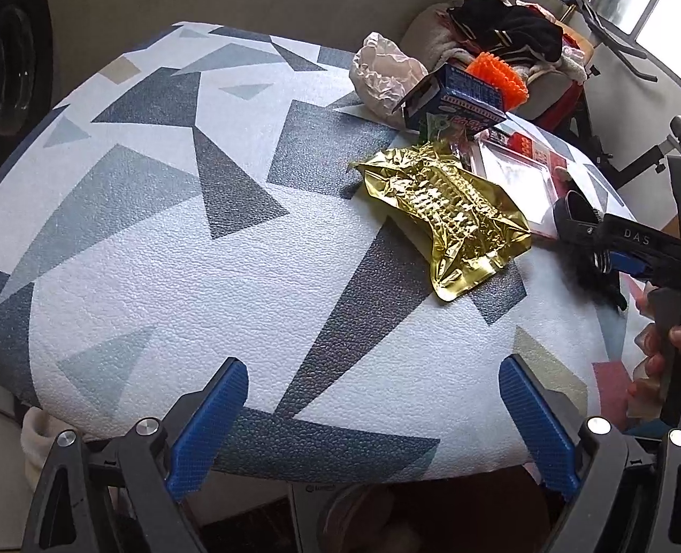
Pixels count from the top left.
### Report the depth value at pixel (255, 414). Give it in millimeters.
about 140 millimetres

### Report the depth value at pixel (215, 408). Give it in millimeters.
about 94 millimetres

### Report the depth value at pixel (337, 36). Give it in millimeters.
about 980 millimetres

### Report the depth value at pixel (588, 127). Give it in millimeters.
about 1037 millimetres

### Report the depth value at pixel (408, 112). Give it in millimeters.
about 317 millimetres

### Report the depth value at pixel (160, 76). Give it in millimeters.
about 286 millimetres

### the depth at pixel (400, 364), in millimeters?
about 173 millimetres

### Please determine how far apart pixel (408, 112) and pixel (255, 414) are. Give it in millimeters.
about 318 millimetres

